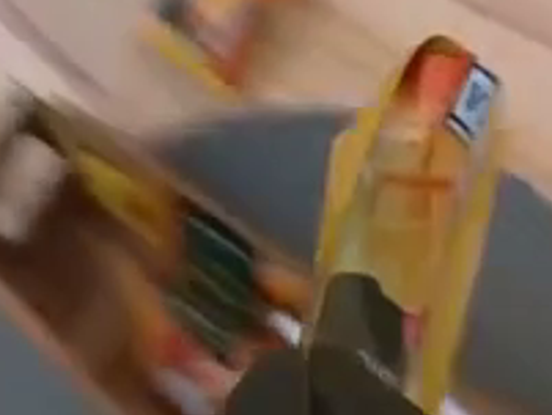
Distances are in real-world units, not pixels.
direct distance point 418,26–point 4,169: 0.165 metres
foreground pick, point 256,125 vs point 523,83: point 523,83
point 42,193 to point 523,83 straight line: 0.187 metres
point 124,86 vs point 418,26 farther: point 124,86
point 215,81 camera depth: 0.367 metres
